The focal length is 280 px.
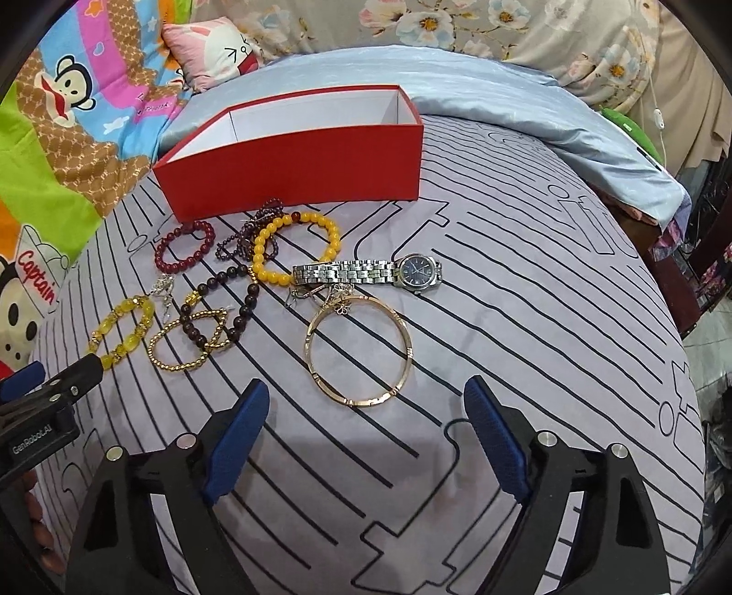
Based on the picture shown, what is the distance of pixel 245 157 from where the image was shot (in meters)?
0.177

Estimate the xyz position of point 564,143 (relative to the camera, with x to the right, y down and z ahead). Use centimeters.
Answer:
(34.1, -28.5, 33.9)

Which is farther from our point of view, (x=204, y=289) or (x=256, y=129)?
(x=256, y=129)

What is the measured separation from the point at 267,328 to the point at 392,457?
0.324 ft

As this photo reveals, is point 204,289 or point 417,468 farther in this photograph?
point 204,289

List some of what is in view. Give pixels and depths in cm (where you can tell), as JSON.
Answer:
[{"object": "thin gold bangle", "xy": [359, 350]}, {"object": "open red box", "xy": [293, 170], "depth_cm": 19.2}, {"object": "bed", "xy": [526, 293], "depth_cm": 16.2}, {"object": "purple bead string", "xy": [247, 238]}, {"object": "silver wristwatch", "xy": [366, 273], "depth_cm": 17.5}, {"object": "orange bead bracelet", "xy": [293, 250]}]

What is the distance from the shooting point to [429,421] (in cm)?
12.5

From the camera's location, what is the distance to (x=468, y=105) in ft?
1.095

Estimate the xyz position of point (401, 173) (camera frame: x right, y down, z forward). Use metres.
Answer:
(0.026, -0.101, 0.197)

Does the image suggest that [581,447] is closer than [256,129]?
Yes

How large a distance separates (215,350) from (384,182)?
0.169 meters

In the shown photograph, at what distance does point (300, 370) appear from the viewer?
143 mm

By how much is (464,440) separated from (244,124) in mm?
417

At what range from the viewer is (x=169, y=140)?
362 millimetres

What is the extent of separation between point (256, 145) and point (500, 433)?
8.67 inches

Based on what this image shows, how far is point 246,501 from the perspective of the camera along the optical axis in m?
0.102

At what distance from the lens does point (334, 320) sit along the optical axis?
0.160 metres

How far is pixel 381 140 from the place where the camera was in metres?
0.174
